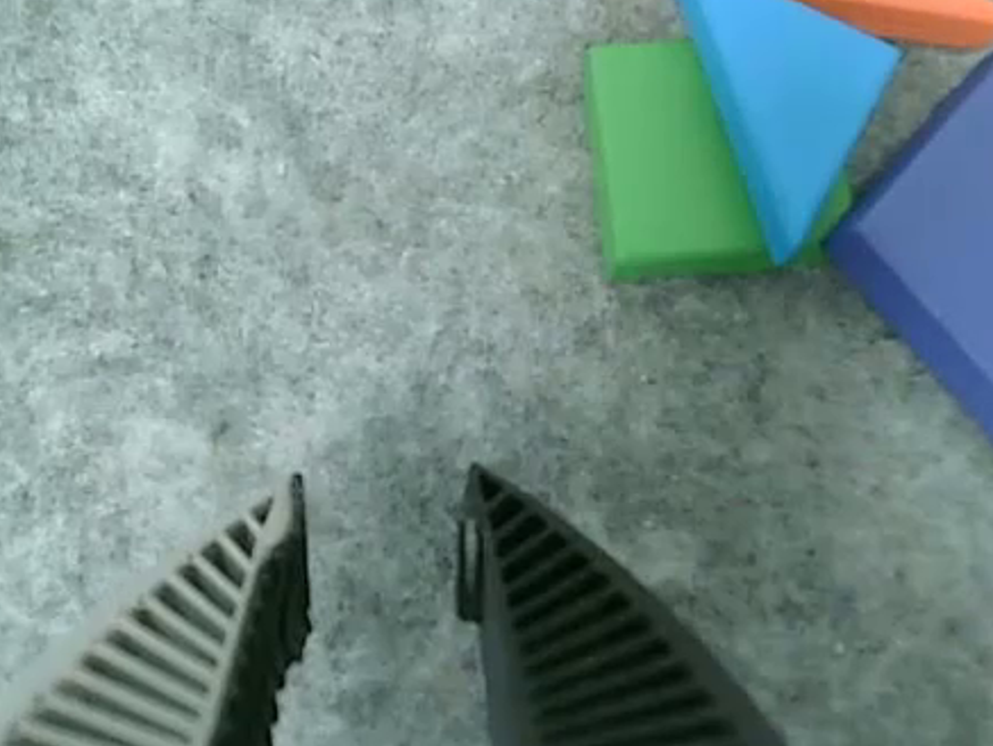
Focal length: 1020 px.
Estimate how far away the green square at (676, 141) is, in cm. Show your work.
Physical span ≈ 3.4 cm
Opposite edges: (667, 41), (689, 274)
Apparent span = √((689 − 667)² + (274 − 41)²) = 234 px
Depth = focal length × physical span / apparent span = 1020 × 3.4 / 234 = 14.8 cm
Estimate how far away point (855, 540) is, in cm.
14.1
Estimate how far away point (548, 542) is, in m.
0.12
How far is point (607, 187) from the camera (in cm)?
14.3
